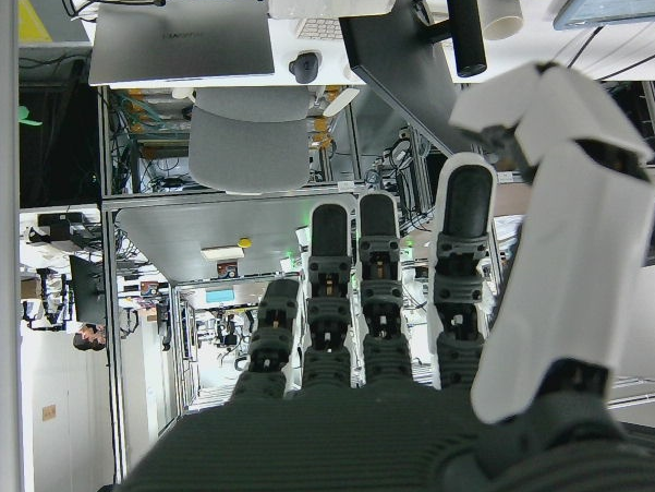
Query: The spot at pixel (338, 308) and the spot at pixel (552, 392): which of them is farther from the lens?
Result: The spot at pixel (338, 308).
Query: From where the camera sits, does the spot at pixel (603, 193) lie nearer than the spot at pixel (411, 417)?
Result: No.
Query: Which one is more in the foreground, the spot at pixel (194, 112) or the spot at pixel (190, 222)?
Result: The spot at pixel (194, 112).
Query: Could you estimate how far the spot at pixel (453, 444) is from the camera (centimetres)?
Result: ~11.6 cm.
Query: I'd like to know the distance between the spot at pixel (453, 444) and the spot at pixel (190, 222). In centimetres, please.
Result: ~254.3 cm.
